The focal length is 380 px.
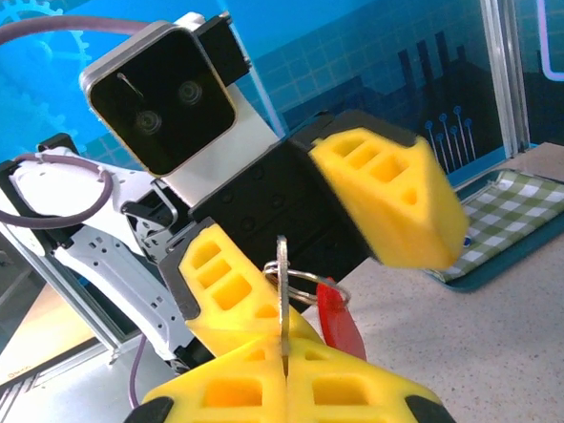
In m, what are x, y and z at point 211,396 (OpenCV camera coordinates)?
(-0.013, 0.034, 0.068)

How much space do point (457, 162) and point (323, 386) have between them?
91.1cm

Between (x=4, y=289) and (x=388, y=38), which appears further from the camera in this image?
(x=4, y=289)

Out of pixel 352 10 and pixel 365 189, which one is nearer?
pixel 365 189

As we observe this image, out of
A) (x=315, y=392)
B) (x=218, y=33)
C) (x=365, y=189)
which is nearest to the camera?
(x=315, y=392)

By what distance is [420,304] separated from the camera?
0.575m

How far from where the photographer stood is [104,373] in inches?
29.70

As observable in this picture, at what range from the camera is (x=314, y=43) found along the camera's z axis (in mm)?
705

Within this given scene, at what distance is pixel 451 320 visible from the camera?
0.527 meters

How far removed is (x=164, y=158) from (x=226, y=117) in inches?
1.18

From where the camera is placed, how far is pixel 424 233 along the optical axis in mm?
97

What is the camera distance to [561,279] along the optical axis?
509 mm

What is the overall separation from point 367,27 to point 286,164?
2.197 feet

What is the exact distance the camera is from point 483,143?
87.3 cm

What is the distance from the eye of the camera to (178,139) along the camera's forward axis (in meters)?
0.149

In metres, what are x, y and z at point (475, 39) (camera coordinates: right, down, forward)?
(0.404, -0.358, 0.776)

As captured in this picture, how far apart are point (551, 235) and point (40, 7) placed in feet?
2.889

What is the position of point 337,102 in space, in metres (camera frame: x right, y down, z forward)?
(0.112, -0.219, 0.755)

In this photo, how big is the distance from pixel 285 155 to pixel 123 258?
1.226 ft

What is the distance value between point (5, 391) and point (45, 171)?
0.764m

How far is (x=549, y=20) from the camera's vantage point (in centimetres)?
67.9

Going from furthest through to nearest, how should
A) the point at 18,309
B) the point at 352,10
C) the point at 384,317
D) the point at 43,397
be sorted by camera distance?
the point at 18,309 → the point at 43,397 → the point at 352,10 → the point at 384,317

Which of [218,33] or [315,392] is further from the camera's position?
[218,33]
